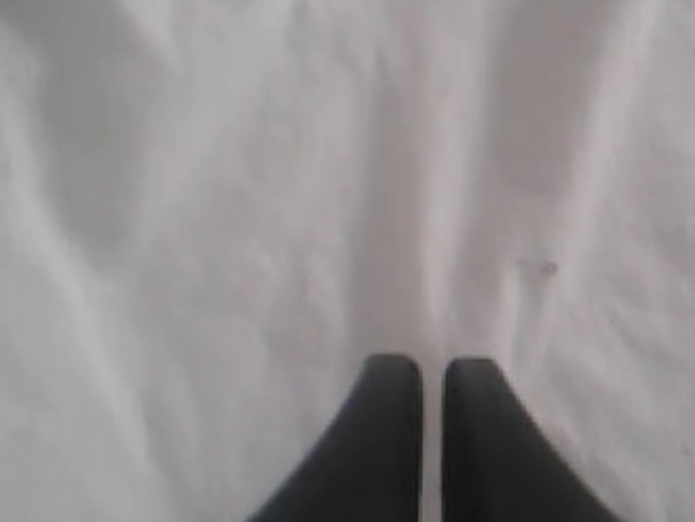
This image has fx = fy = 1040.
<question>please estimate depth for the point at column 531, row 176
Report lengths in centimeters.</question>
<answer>25.2 centimeters</answer>
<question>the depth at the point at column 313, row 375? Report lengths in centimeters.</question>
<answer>23.5 centimeters</answer>
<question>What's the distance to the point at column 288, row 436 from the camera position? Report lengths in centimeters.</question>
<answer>23.3 centimeters</answer>
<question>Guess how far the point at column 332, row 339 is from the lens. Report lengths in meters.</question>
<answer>0.236 meters</answer>
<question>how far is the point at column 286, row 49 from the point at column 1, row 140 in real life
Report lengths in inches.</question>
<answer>2.5 inches</answer>
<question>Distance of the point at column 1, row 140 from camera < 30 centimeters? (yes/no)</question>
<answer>yes</answer>
